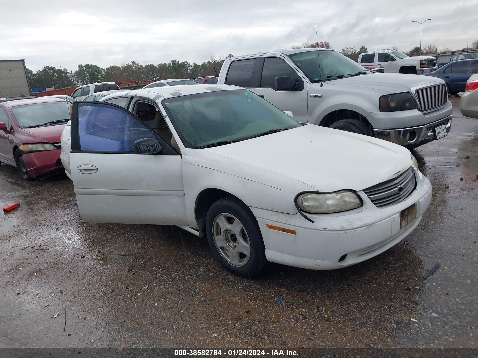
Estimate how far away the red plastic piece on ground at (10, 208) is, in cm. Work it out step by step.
Edge pixels: (2, 209), (18, 204)
Real size ≈ 26.8 cm
Apparent size = sqrt((18 - 2)^2 + (209 - 204)^2) = 17 px
Focal length ≈ 370 px
Distance from the camera = focal length * real size / apparent size = 370 * 26.8 / 17 = 583.3 cm
